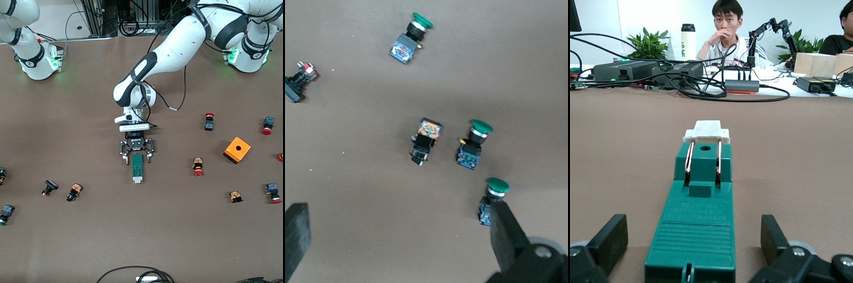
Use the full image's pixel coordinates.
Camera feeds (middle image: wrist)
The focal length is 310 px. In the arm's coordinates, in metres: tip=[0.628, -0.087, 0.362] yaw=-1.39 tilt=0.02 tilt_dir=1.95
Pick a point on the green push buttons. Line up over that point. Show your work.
Green push buttons: at (480, 144)
Spot straight below the gripper: (415, 109)
Gap right in the picture ≈ 0.113 m
Gap up in the picture ≈ -0.063 m
Picture right, in the arm's axes = (cos(yaw), sin(yaw)) = (cos(-1.39), sin(-1.39)) = (0.180, -0.984)
Picture up, in the arm's axes = (-sin(yaw), cos(yaw)) = (0.984, 0.180)
Move = gap right * picture right + gap up * picture up = 0.113 * (0.180, -0.984) + (-0.063) * (0.984, 0.180) = (-0.042, -0.123) m
Target = tip + move = (0.628, -0.087) + (-0.042, -0.123) = (0.586, -0.210) m
Distance to move = sqrt((-0.042)^2 + (-0.123)^2) = 0.130 m
Already lined up (within 0.02 m)? 0.130 >= 0.02, so no
